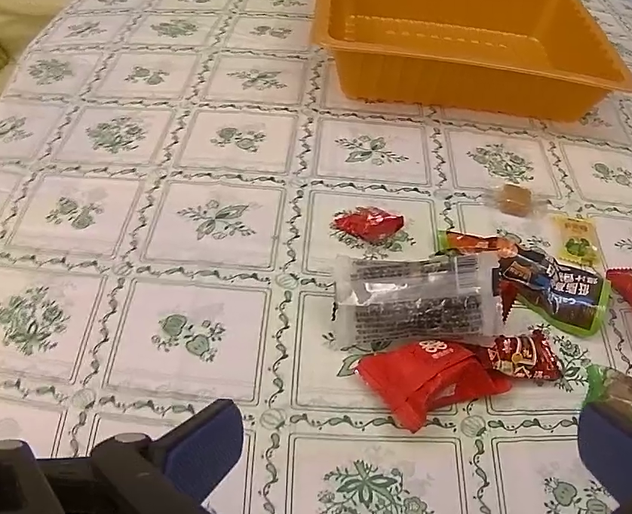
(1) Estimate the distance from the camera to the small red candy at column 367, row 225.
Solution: It's 34.0 cm away.
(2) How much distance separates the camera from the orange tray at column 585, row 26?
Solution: Looks like 47.1 cm.
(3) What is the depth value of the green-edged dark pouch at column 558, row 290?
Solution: Maybe 31.2 cm.
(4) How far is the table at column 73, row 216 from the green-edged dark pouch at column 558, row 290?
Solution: I get 31.6 cm.
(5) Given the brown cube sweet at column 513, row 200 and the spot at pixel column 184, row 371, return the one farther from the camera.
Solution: The brown cube sweet at column 513, row 200 is further.
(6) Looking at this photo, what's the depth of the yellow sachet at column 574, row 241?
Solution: It's roughly 34.5 cm from the lens.
